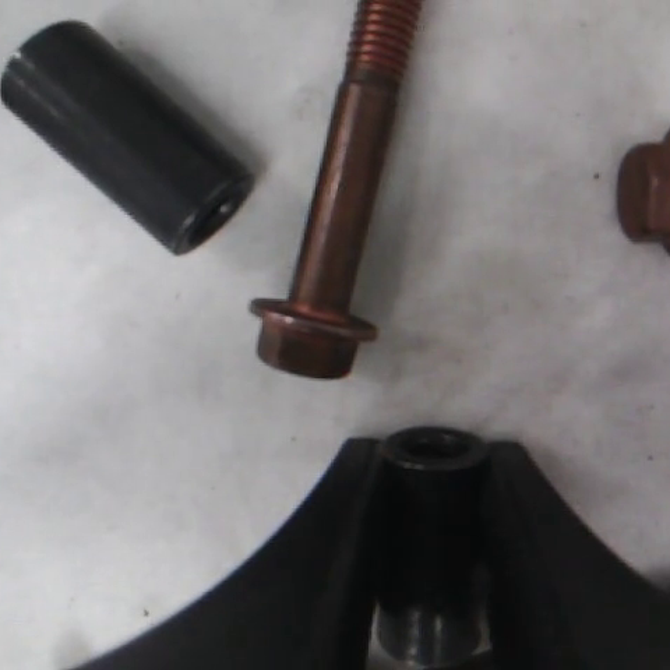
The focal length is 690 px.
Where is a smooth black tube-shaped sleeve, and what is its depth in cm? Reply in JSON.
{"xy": [77, 91], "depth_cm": 9.9}
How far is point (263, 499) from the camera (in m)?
0.124
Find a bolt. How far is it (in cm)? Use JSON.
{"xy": [311, 335], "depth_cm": 10.4}
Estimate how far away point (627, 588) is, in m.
0.074
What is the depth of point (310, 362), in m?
0.105
